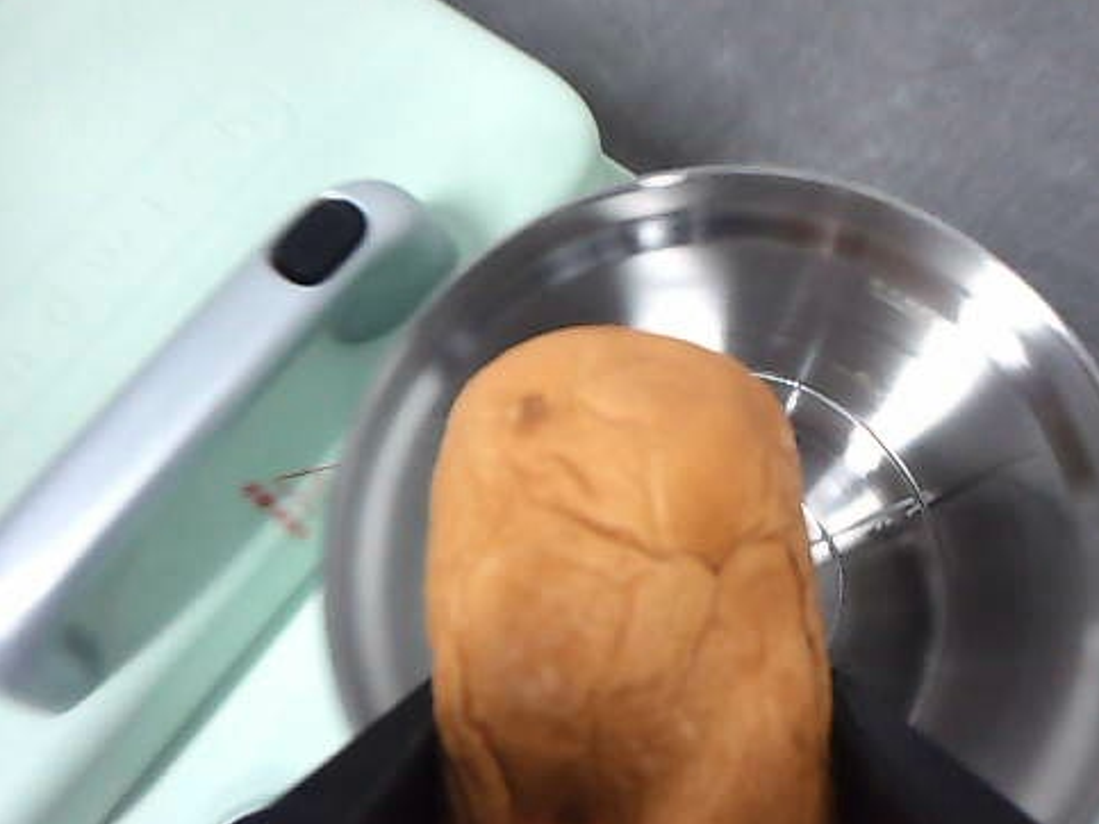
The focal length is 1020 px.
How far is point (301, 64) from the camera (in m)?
0.278
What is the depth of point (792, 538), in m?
0.116
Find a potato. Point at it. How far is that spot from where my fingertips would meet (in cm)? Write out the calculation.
Where the fingertips would meet: pixel (641, 709), depth ≈ 12.3 cm
Potato: pixel (635, 674), depth ≈ 10.3 cm
Ahead = object depth - fingertip depth = 10.3 - 12.3 = -2.0 cm
Right of the fingertips ≈ -0.1 cm
Down from the fingertips ≈ -0.8 cm
Total distance = sqrt(ahead^2 + right^2 + down^2) = sqrt((-2.0)^2 + (-0.1)^2 + (-0.8)^2) = 2.2 cm
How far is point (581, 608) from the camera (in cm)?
10.5
